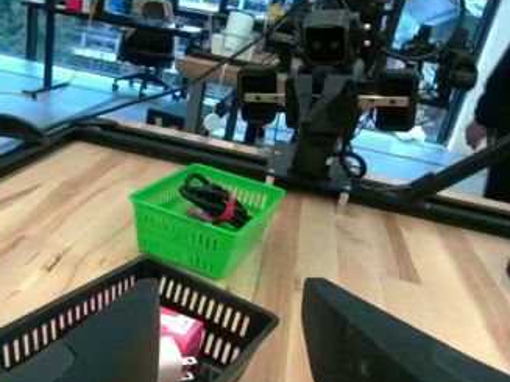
To bring the tool in line with the black basket at 237,320, nudge it right.
Projected onto the approach axis, the distance from the fingertips to the green basket at 195,245 comes to 330 millimetres.
Measured along the approach axis, the fingertips are short of the black basket at 237,320 by 209 millimetres.
In the camera picture, the jaws need to travel toward the black basket at 237,320 by going down.
The lateral move that lines the hand up with the green basket at 195,245 is 7 millimetres left.
